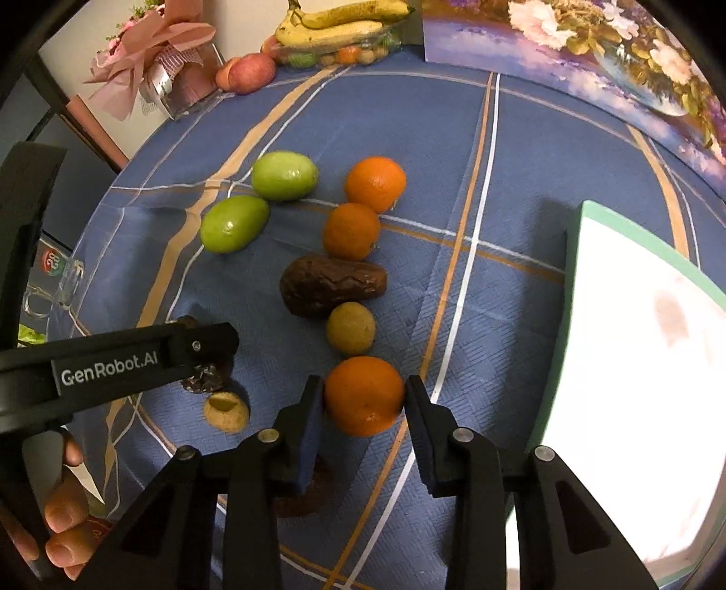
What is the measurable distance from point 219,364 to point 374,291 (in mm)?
95

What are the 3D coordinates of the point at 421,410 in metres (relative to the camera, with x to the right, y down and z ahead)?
(0.020, 0.034, 0.089)

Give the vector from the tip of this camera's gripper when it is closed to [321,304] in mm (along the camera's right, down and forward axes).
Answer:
(-21, -40, 9)

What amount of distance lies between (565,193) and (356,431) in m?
0.208

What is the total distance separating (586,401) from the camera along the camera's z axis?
107 mm

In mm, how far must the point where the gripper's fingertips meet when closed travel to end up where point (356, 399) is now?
26

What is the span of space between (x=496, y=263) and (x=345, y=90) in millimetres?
262

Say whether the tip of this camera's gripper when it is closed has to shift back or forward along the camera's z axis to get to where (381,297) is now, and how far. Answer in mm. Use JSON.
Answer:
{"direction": "forward", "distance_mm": 23}

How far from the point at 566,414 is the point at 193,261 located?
27.2cm

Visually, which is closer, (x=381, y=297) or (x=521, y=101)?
(x=381, y=297)

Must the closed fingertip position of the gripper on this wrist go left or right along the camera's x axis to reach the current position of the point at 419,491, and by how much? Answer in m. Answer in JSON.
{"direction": "right", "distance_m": 0.027}

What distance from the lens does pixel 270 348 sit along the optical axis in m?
0.154

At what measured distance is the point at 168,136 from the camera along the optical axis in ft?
1.090

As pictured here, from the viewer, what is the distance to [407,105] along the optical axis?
0.209m

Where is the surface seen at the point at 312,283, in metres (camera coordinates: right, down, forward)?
(-0.024, -0.014, 0.136)

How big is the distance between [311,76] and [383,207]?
304 mm

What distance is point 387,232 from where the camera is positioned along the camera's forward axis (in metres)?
0.166

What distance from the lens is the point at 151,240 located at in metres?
0.221

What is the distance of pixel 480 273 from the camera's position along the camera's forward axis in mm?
146

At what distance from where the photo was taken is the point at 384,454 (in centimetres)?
12.4

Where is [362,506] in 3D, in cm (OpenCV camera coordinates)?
(0.0, 9.9, 11.6)

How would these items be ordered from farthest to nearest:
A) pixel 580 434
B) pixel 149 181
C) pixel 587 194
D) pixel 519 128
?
pixel 149 181, pixel 519 128, pixel 587 194, pixel 580 434

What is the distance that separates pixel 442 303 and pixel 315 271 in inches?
2.70

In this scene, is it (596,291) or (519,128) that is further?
(519,128)

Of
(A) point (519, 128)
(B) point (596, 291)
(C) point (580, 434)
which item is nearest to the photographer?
(C) point (580, 434)

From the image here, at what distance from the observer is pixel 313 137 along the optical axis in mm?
214

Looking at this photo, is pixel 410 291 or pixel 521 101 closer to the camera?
pixel 410 291
